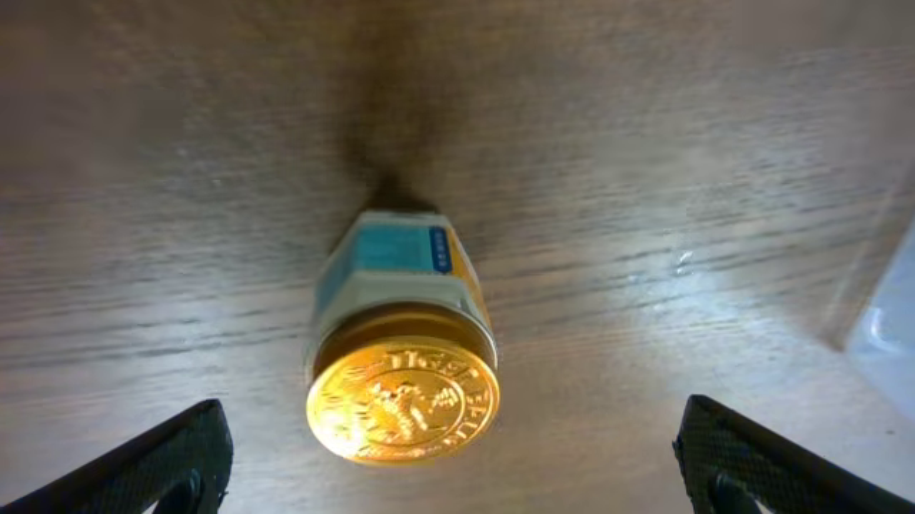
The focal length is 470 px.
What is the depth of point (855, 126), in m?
0.13
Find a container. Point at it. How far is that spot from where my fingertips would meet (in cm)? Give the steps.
Where the fingertips would meet: at (454, 421), depth ~ 9.5 cm
Container: at (402, 404), depth ~ 9.2 cm
Ahead = object depth - fingertip depth = 9.2 - 9.5 = -0.3 cm
Right of the fingertips ~ -1.0 cm
Down from the fingertips ~ -0.5 cm
Distance = sqrt(ahead**2 + right**2 + down**2) = sqrt((-0.3)**2 + (-1.0)**2 + (-0.5)**2) = 1.2 cm
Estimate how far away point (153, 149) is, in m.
0.11
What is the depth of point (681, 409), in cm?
18.9
